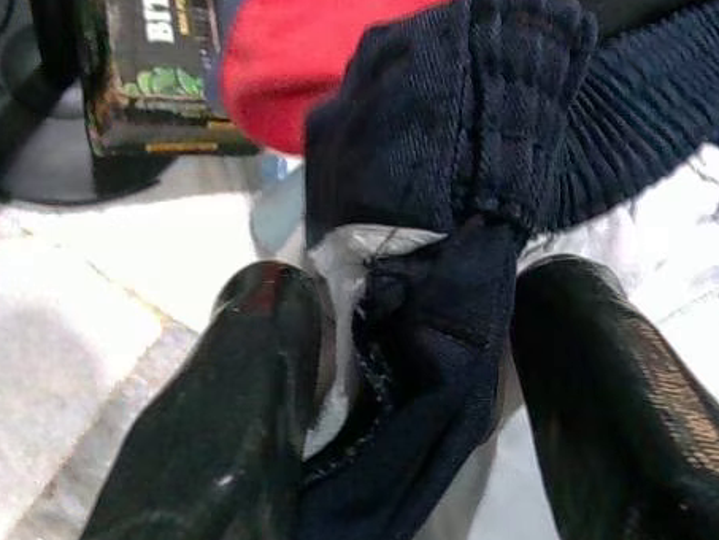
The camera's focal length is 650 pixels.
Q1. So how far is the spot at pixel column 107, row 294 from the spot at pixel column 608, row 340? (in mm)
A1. About 676 mm

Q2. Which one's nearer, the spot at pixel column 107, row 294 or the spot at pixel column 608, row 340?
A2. The spot at pixel column 608, row 340

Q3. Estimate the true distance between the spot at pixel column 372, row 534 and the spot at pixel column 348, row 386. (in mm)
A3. About 20 mm

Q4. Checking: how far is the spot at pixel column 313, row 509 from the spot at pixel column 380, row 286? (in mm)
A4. About 31 mm

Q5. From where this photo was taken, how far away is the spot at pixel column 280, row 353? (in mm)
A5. About 71 mm

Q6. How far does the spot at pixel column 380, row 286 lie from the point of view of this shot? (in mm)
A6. About 90 mm

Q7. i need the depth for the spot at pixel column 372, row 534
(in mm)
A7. About 88 mm

